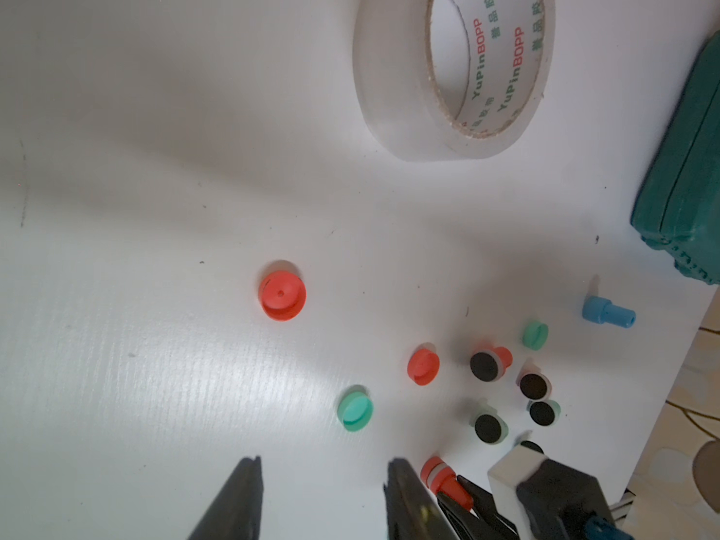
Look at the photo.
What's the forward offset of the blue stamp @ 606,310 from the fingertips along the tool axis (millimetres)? The blue stamp @ 606,310 is 227 mm ahead.
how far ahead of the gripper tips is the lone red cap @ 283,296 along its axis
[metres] Around 0.103 m to go.
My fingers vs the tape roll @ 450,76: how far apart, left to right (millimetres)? Looks like 77 mm right.
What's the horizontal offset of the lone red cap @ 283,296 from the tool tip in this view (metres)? Should be 0.024 m left.
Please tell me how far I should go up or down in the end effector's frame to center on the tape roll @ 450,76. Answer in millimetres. For the arm to point straight at the tape roll @ 450,76, its up/down shift in the end effector's frame is 108 mm up.
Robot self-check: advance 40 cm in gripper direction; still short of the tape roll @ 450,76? No.
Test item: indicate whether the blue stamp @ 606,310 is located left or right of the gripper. Hmm, right.
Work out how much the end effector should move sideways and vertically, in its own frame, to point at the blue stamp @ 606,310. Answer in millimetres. It's 289 mm right and 79 mm down in the gripper's frame.
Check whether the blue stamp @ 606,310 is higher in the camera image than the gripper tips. Yes.
